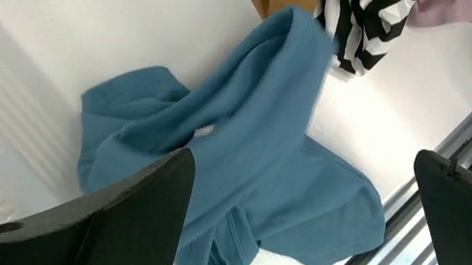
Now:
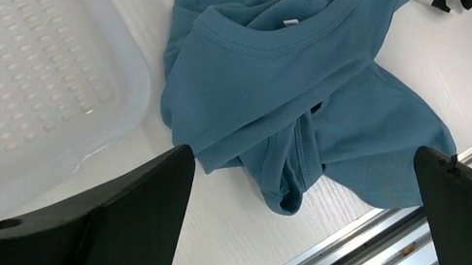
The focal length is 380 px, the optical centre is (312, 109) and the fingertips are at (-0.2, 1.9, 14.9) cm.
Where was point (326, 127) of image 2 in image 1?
[256, 205]
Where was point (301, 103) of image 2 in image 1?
[232, 200]
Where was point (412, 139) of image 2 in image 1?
[338, 199]
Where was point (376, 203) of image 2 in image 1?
[313, 263]
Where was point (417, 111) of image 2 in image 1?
[339, 172]
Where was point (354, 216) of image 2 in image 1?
out of view
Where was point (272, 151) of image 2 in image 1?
[194, 256]
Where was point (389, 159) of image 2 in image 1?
[321, 221]
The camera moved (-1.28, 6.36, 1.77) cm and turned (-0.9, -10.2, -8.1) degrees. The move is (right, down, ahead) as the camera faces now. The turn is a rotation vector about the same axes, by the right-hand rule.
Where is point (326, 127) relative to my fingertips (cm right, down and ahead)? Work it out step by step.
In image 1: (256, 205)
Lens distortion: small
Corrected for the turn = (256, 205) rotated by (0.9, 10.2, 8.1) degrees = (312, 194)
Shift in y = 194 - 127 = 67 px
Pixels from centre = 194 - 109 = 85 px
Depth = (focal length * move down - pixels from centre * move ahead) / shift = (380 * 6.36 - 85 * 1.77) / 67 = (2416.8 - 150.45) / 67 = 2266.35 / 67 = 33.8 cm
Right of the camera = (x - centre x) * depth / focal length = (326 - 312) * 33.8 / 380 = 1.2 cm
Down from the camera = (y - centre y) * depth / focal length = (127 - 109) * 33.8 / 380 = 1.6 cm
From the fingertips = (right, down, depth) - fingertips = (1.2, 1.6, 33.8) - (-0.2, 1.9, 14.9) = (1.4, -0.3, 18.9) cm
Between the fingers? no
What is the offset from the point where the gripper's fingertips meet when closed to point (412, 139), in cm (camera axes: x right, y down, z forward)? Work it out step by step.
In image 1: (338, 199)
Lens distortion: small
Corrected for the turn = (338, 199) rotated by (0.9, 10.2, 8.1) degrees = (394, 203)
Shift in y = 203 - 139 = 64 px
Pixels from centre = 203 - 109 = 94 px
Depth = (focal length * move down - pixels from centre * move ahead) / shift = (380 * 6.36 - 94 * 1.77) / 64 = (2416.8 - 166.38) / 64 = 2250.42 / 64 = 35.2 cm
Right of the camera = (x - centre x) * depth / focal length = (412 - 312) * 35.2 / 380 = 9.3 cm
Down from the camera = (y - centre y) * depth / focal length = (139 - 109) * 35.2 / 380 = 2.8 cm
From the fingertips = (right, down, depth) - fingertips = (9.3, 2.8, 35.2) - (-0.2, 1.9, 14.9) = (9.5, 0.9, 20.3) cm
Between the fingers? no
